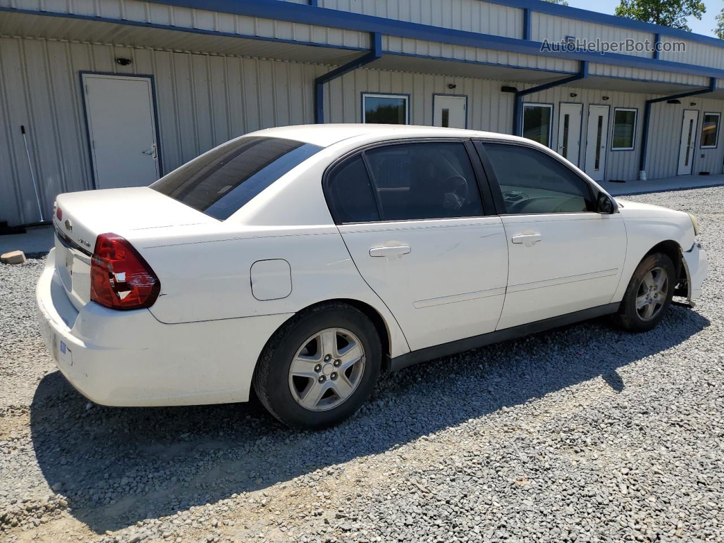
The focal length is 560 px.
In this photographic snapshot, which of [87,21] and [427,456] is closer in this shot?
[427,456]

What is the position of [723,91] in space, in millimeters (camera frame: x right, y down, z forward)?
(11893, -5905, 18516)

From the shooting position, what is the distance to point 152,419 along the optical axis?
316 centimetres

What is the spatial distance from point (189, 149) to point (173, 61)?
57.8 inches

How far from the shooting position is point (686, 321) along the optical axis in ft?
16.3

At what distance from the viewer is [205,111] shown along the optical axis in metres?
10.0

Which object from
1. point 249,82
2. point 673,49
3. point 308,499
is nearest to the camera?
point 308,499

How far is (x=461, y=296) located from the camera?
3.39 meters

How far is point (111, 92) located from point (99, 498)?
8.20 m

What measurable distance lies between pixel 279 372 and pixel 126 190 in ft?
5.71

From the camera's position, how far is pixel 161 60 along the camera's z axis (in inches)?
372

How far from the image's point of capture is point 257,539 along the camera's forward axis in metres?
2.29

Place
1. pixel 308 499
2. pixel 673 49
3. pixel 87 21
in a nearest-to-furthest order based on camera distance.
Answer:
pixel 308 499, pixel 87 21, pixel 673 49

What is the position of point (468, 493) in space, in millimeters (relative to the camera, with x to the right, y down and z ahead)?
(490, 1021, 2590)

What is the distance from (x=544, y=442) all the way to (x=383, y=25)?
8325 mm

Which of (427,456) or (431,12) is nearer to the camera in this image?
(427,456)

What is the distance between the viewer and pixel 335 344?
300 cm

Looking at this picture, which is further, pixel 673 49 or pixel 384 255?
pixel 673 49

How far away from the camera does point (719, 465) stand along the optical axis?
2.84 meters

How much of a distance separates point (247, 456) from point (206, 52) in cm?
864

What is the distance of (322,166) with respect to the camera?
3008mm

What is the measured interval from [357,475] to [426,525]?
1.51ft

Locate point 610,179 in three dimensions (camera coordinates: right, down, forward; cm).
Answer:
(790, -292, 1789)
